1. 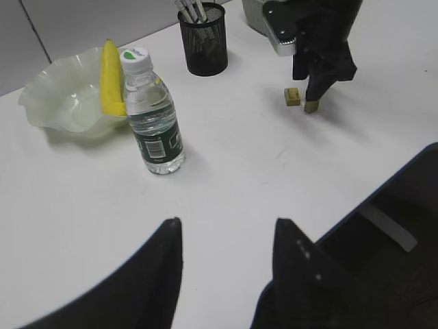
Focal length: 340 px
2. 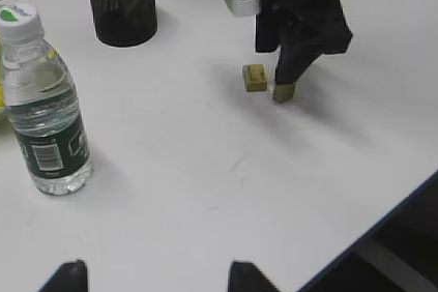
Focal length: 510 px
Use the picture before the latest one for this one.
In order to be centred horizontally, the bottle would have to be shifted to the right.
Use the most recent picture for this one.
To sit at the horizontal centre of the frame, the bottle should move right.
